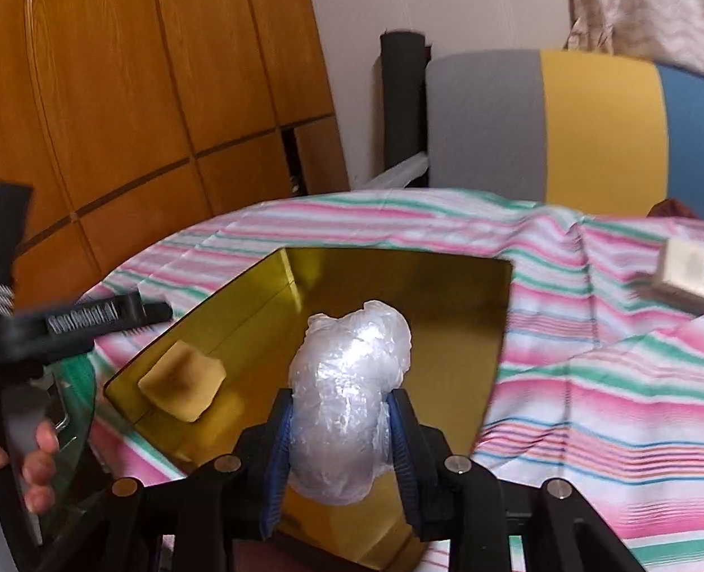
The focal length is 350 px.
Measure the straight-line distance from the surface at (495,340) to the surface at (432,103).
Answer:
Close to 93.6 cm.
Need to know the nearer one: the surface at (199,75) or the surface at (248,293).
Answer:
Pretty sure it's the surface at (248,293).
What depth does the camera see the surface at (495,340) at?
Answer:
It's about 28.0 cm away.
is the surface at (340,542) nearer to camera compared to the surface at (343,185)
Answer:
Yep
In three-dimensional space, how far apart are the surface at (248,293) and the surface at (199,75)?
Answer:
About 83.3 cm apart.
How far away does the surface at (432,103) sit from the point where this was shot?
Answer:
It's roughly 96.3 cm from the lens.
